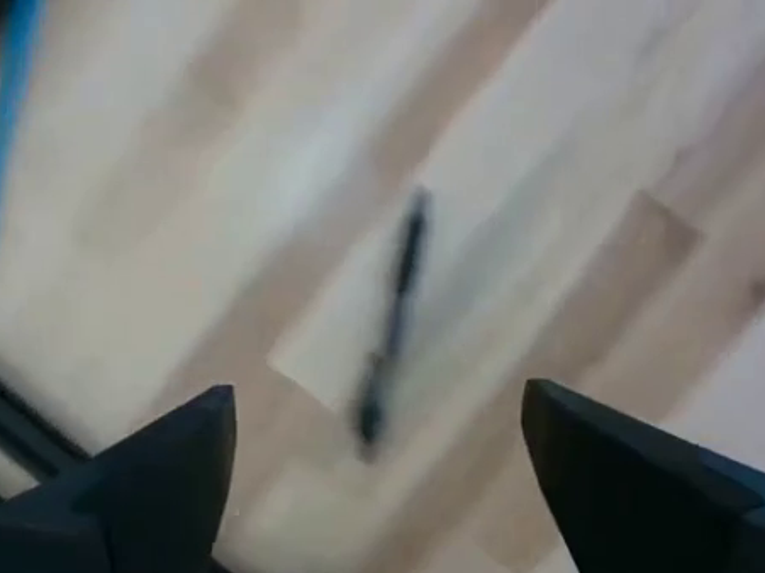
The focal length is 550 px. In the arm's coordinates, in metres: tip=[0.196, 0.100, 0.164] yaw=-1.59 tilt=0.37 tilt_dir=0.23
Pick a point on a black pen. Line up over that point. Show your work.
Black pen: pixel (390, 322)
Going straight down, the gripper lands at: (380, 350)
Offset right in the picture ≈ 0.006 m
Offset up in the picture ≈ 0.014 m
Picture right, in the arm's axes = (cos(yaw), sin(yaw)) = (cos(-1.59), sin(-1.59)) = (-0.019, -1.000)
Picture up, in the arm's axes = (-sin(yaw), cos(yaw)) = (1.000, -0.019)
Move = offset right × picture right + offset up × picture up = 0.006 × (-0.019, -1.000) + 0.014 × (1.000, -0.019) = (0.014, -0.006) m
Goal = tip + move = (0.196, 0.100) + (0.014, -0.006) = (0.210, 0.094) m
Distance to move = √(0.014² + (-0.006)²) = 0.015 m
Lined up to begin with (within 0.02 m)? 0.015 < 0.02, so yes
